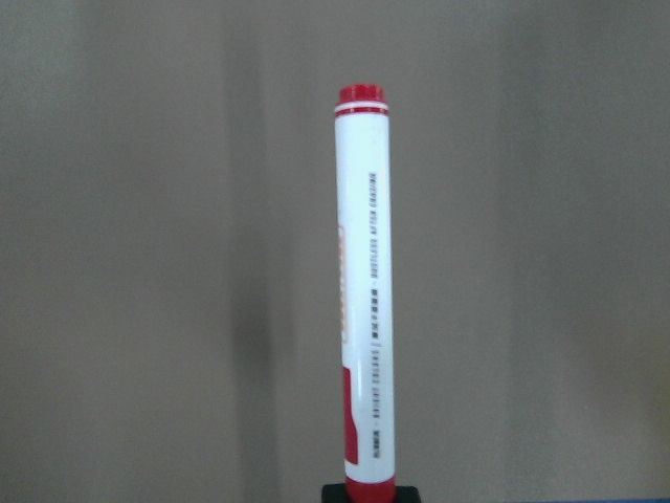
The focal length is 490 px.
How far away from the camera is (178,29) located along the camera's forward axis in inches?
9.00

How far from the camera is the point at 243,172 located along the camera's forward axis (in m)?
0.23

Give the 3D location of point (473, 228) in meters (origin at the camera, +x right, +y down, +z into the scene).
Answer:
(0.066, -0.012, 0.232)

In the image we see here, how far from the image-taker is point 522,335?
23.1 cm

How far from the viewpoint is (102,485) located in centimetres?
22.2

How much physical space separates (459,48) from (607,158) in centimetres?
8.9

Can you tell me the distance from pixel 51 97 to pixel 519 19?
22.5cm

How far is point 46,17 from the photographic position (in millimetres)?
227

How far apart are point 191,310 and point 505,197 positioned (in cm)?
15.8

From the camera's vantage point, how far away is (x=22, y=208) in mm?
224

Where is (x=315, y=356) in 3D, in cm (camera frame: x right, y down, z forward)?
(-0.9, 4.8, 22.7)

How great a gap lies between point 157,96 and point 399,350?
0.539 ft

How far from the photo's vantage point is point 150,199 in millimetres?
226

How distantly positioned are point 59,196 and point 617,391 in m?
0.28

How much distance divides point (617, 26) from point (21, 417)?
0.34 m

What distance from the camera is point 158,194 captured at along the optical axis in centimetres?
22.6

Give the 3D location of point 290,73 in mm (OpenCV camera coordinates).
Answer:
(-21, -85, 230)

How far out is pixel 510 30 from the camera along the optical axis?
9.22 inches
